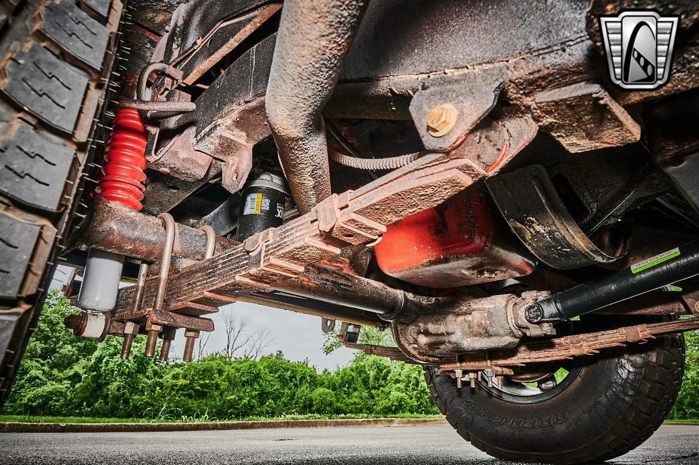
depth reading for the silver cylinder @ column 100, row 280: 0.953 metres
depth reading for the red shock absorber boot @ column 124, row 160: 0.985 metres
depth reading for the surface at column 562, row 30: 0.570 metres
